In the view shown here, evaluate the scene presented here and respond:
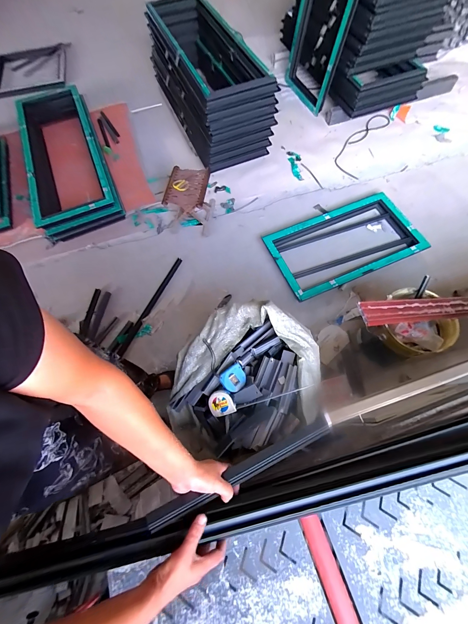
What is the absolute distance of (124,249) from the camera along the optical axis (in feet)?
5.61

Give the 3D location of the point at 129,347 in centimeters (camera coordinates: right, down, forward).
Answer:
(-58.2, 19.6, 143.9)

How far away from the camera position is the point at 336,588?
51.5cm

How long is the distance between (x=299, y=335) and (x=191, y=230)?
122.2 centimetres

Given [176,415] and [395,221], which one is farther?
[395,221]

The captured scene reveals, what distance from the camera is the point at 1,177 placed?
186.7cm

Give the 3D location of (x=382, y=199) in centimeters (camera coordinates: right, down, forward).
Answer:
(95.1, -72.5, 166.7)

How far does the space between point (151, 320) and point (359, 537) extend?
1268 mm

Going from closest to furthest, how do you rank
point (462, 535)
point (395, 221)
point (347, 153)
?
point (462, 535)
point (395, 221)
point (347, 153)

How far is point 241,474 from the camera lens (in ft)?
1.62

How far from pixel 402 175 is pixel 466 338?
47.69 inches

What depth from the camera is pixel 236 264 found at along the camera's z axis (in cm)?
163.9

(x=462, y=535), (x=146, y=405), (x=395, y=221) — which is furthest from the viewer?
(x=395, y=221)

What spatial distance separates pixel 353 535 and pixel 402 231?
165.5 centimetres

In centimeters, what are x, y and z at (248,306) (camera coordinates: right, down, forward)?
(4.5, -1.6, 80.3)

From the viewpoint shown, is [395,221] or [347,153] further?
[347,153]

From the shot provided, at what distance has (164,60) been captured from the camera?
1.96 meters

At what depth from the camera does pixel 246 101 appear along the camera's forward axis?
1.53m

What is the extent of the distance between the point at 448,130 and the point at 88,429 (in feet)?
9.62

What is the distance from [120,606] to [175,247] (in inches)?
62.27

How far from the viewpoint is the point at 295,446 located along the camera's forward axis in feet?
1.72

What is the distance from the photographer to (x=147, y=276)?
5.727 ft
